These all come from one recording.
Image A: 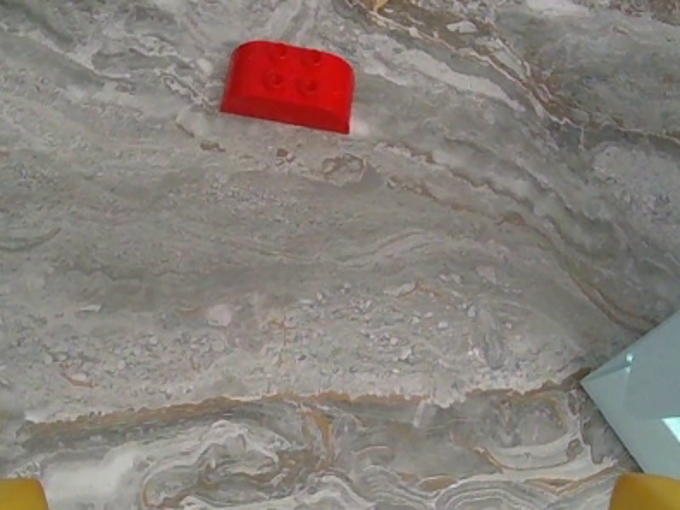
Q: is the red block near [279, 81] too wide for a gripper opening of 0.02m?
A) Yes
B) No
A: A
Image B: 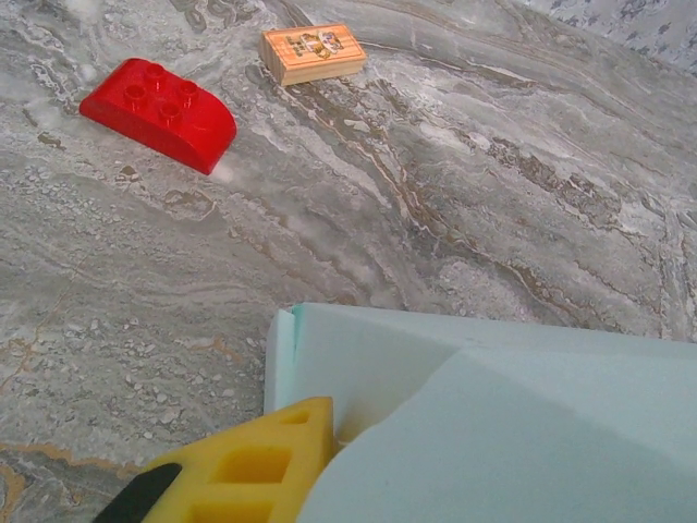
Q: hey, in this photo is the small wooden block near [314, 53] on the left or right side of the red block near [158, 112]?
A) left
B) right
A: B
